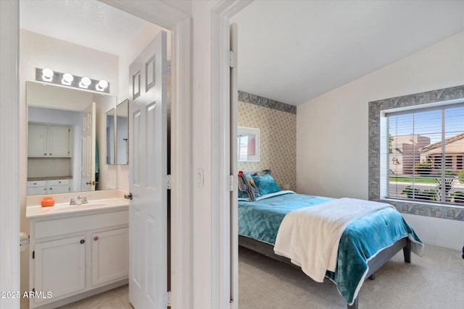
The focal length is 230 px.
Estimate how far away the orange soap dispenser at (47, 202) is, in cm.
215.2
